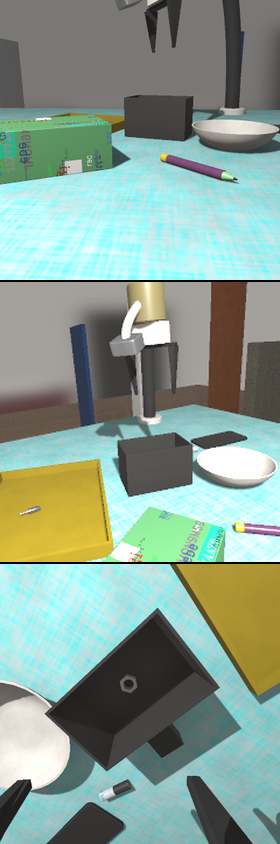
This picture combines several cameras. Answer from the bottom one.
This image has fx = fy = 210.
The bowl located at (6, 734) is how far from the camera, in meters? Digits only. 0.291
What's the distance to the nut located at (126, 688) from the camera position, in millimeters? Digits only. 262
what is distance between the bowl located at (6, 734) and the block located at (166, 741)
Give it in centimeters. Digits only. 22.2
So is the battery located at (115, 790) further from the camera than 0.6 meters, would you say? no
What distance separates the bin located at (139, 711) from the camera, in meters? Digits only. 0.280
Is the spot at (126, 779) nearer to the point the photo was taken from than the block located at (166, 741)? no
